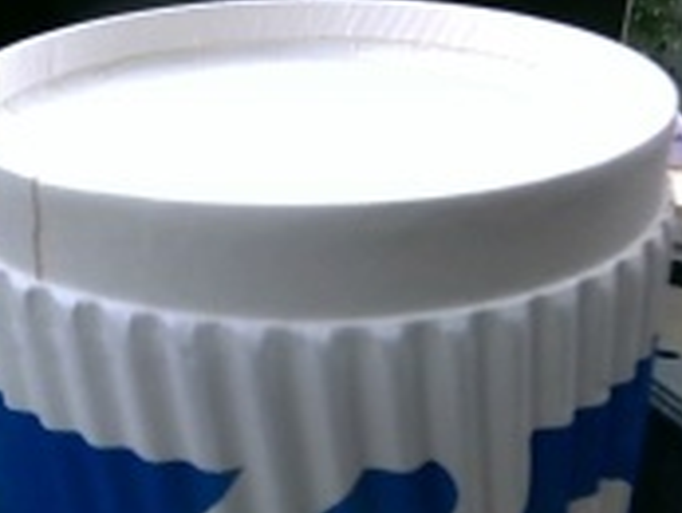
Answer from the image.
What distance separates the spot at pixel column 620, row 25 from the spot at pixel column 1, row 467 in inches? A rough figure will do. 57
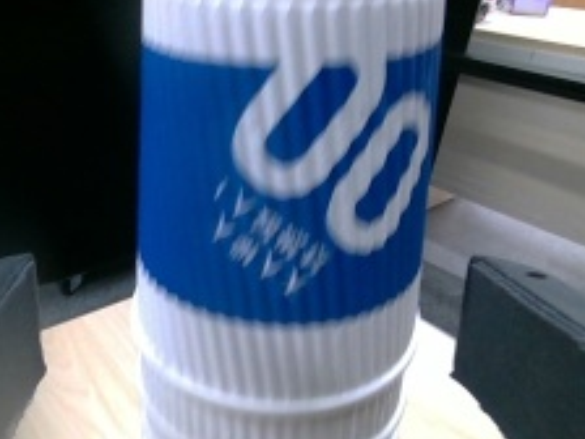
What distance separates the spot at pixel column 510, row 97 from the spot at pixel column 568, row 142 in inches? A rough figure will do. 8
